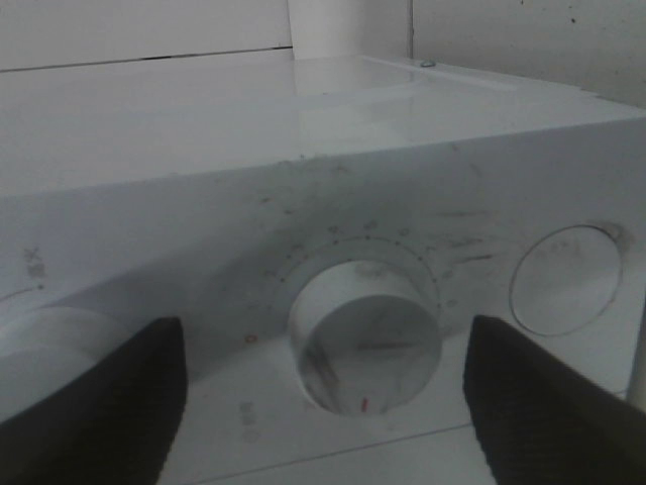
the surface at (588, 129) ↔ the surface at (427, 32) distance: 23.0cm
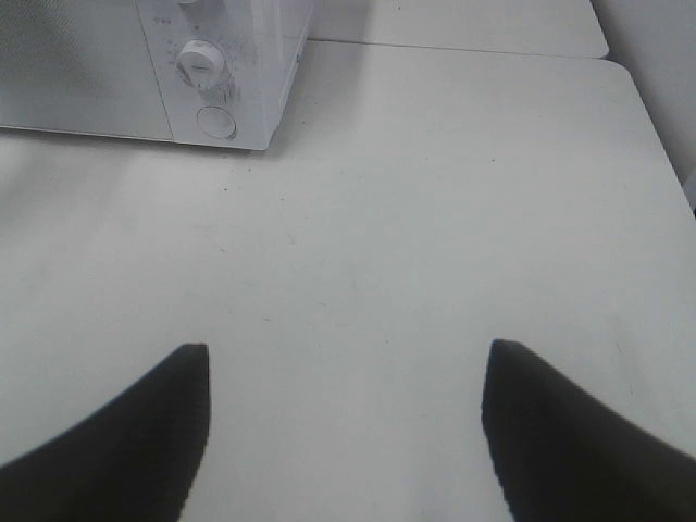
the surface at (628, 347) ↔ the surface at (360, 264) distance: 21.3cm
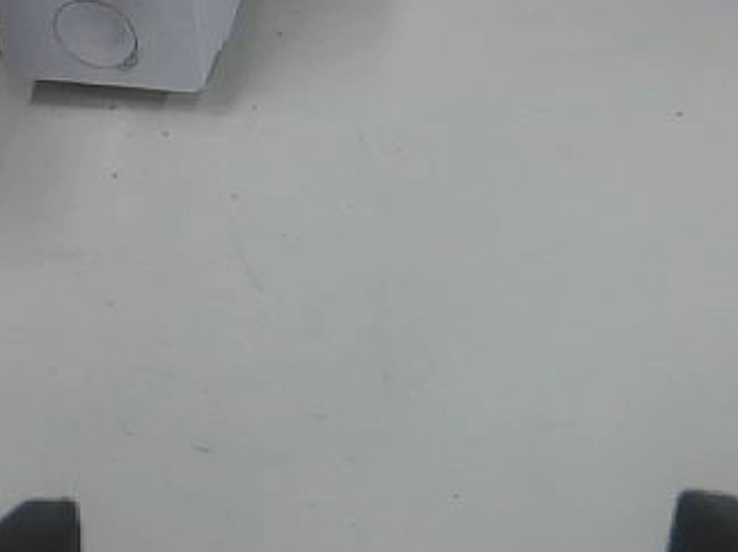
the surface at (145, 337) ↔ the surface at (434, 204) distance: 14.1cm
